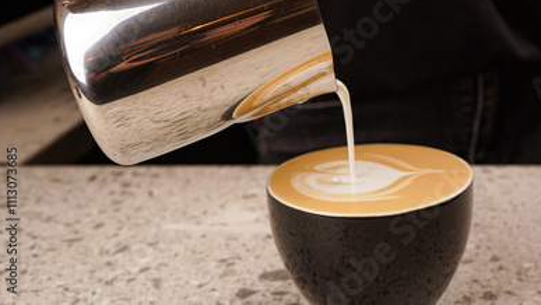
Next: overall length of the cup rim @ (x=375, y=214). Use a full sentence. In the real world, the longest dimension of the cup rim @ (x=375, y=214) is about 9.1 centimetres.
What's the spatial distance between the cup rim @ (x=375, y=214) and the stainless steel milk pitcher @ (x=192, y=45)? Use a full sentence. The straight-line distance between the cup rim @ (x=375, y=214) and the stainless steel milk pitcher @ (x=192, y=45) is 10.7 centimetres.
